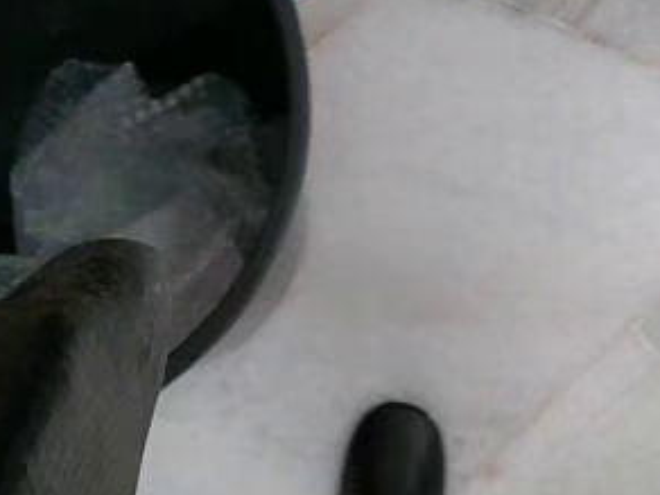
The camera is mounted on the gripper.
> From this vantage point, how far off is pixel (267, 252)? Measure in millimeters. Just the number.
406
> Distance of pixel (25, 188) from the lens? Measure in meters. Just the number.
0.665
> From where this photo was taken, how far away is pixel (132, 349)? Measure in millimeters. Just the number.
89
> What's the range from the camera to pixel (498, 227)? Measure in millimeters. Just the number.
671
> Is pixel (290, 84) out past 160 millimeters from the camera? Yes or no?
yes
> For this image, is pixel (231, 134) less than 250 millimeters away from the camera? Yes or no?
no
